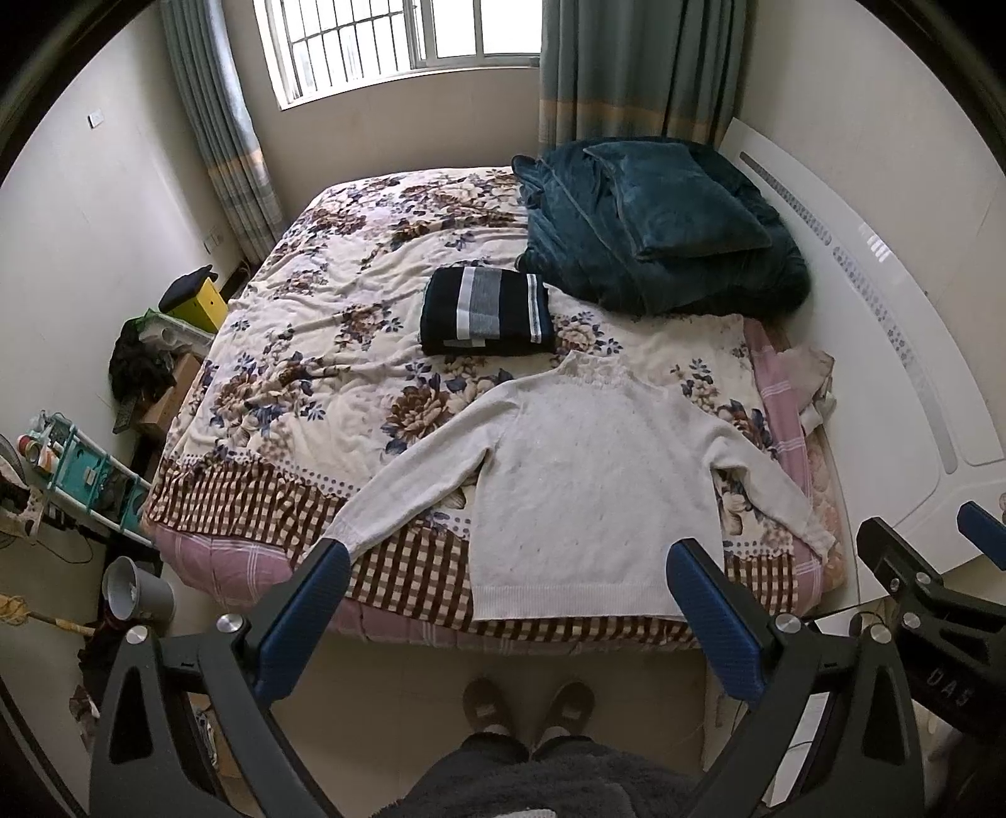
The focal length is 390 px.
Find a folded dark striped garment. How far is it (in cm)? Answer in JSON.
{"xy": [486, 311], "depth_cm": 86.3}
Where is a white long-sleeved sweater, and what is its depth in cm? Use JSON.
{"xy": [584, 477], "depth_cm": 71.0}
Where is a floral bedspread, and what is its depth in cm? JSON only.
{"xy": [327, 314], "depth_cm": 100.9}
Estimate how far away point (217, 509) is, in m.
0.688
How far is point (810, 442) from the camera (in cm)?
77.9
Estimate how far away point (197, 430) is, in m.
0.819
